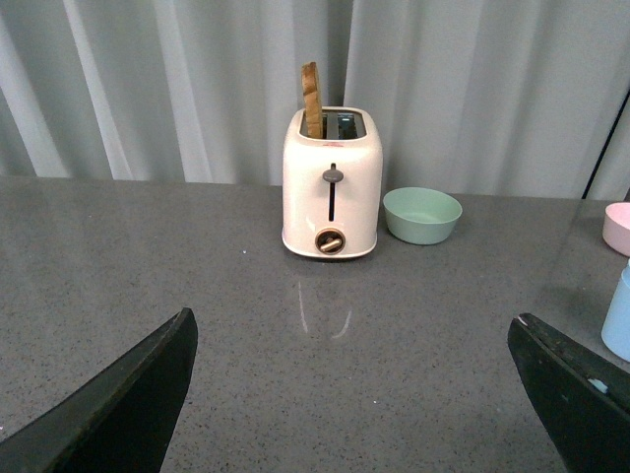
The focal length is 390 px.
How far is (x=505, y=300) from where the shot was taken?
488 mm

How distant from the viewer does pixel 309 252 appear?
53.1 centimetres

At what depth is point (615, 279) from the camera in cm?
52.8

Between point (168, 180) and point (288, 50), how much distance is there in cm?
36.6

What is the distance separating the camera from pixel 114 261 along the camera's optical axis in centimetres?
55.0

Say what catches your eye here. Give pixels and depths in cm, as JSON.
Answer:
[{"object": "cream toaster", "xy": [331, 183], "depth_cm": 46.9}, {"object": "grey speckled countertop", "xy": [147, 256], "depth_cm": 56.3}]

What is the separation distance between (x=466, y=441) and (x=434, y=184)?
0.512 m

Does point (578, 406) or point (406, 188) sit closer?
point (578, 406)

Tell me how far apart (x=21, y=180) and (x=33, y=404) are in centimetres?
62.2

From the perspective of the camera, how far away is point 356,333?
43.6cm

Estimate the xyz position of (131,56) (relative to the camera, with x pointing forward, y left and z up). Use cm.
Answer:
(67.1, 31.6, 31.9)

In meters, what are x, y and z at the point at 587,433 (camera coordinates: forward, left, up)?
(0.075, -0.053, -0.037)

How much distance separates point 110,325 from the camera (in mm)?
441

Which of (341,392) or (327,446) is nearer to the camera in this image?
(327,446)

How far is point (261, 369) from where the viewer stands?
393 millimetres

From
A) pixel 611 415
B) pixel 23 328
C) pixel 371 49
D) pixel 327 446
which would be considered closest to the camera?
pixel 611 415

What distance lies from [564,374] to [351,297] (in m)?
0.411

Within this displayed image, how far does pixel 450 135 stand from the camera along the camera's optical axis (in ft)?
2.266
